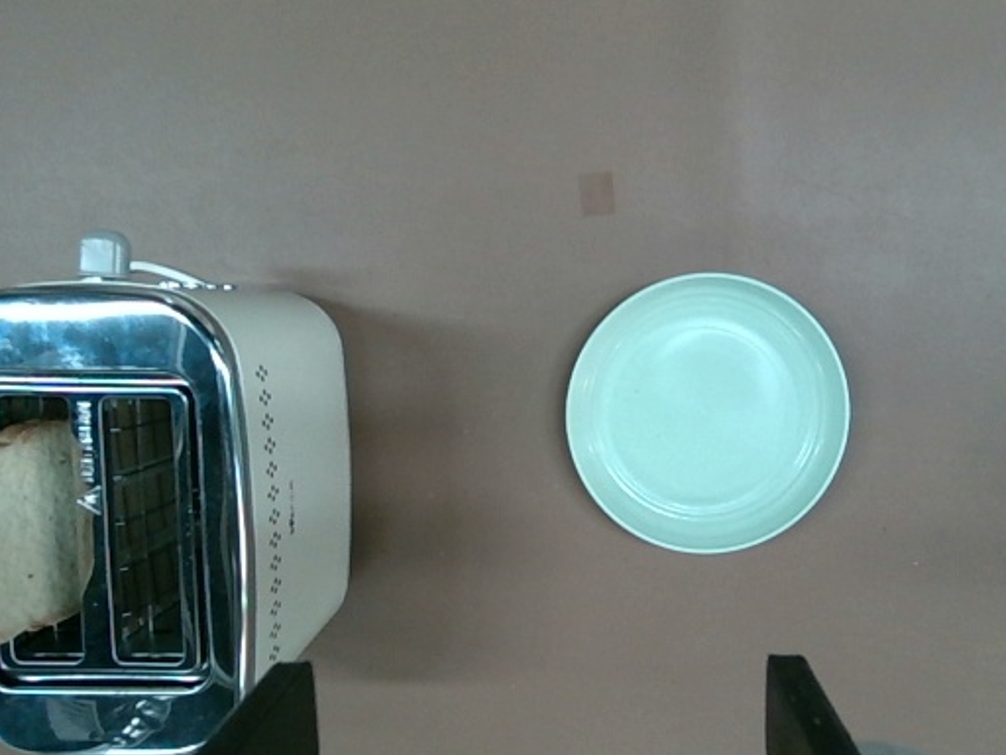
[request] Pulling the toaster toward the side edge of the photo it's farthest from: right or left?
Options: left | right
[reply] right
[request] If the toaster gets towed away from the middle of the image, which side goes first, left or right?
Options: left | right
[reply] left
